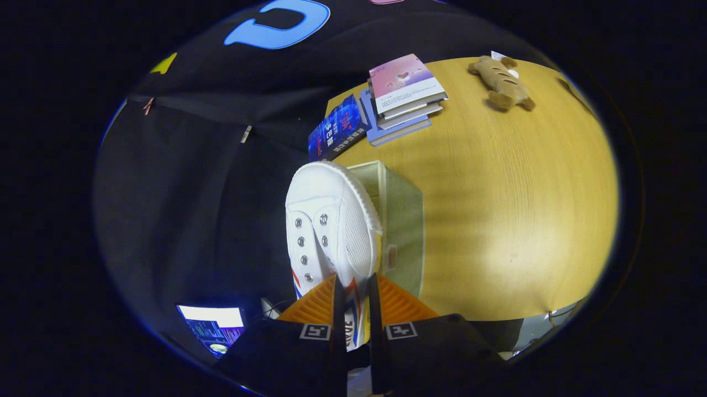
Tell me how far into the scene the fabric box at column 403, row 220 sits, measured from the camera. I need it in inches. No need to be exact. 11 in
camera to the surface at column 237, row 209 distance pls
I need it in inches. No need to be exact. 29 in
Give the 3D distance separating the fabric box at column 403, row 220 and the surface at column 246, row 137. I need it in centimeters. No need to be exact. 89 cm
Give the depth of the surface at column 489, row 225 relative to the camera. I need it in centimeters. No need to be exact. 27 cm
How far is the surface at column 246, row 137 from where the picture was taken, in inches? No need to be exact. 29 in
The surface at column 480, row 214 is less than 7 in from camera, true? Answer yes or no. No
